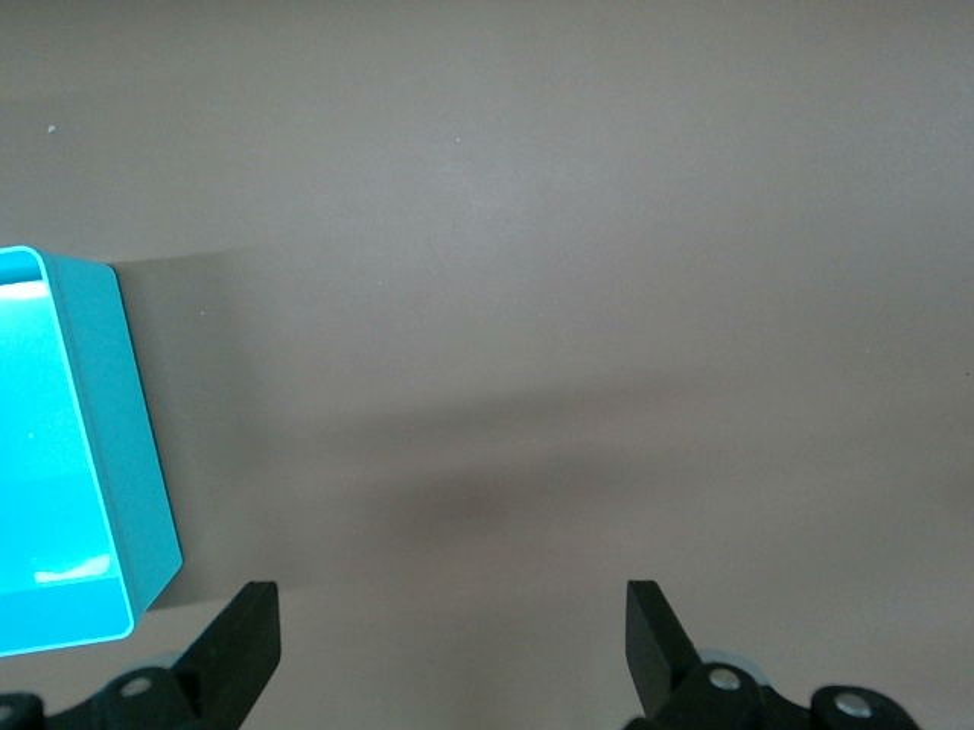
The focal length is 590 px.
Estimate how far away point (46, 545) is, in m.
0.57
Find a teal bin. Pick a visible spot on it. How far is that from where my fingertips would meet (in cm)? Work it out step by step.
Where the fingertips would meet: pixel (454, 594), depth ≈ 16.4 cm
Teal bin: pixel (89, 548), depth ≈ 57.6 cm
Forward = object depth - fingertip depth = 57.6 - 16.4 = 41.2 cm
Right of the fingertips ≈ -38.6 cm
Down from the fingertips ≈ 11.2 cm
Distance = √(forward² + right² + down²) = √(41.2² + (-38.6)² + 11.2²) = 57.6 cm
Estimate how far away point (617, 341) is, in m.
0.55
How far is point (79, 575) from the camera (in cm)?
58.0
